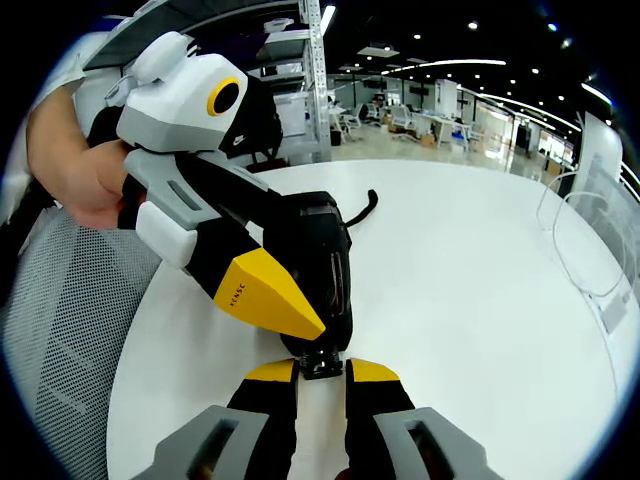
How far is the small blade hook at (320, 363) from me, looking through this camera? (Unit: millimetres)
Approximately 118 mm.
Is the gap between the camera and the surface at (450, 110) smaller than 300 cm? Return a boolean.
false
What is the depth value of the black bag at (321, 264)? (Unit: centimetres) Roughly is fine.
Close to 11 cm.
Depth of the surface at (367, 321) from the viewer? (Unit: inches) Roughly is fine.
That's 6 in.
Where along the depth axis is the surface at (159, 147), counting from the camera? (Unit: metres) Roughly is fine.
The camera is 0.07 m from the surface at (159, 147).
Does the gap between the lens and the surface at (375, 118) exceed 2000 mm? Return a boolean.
true
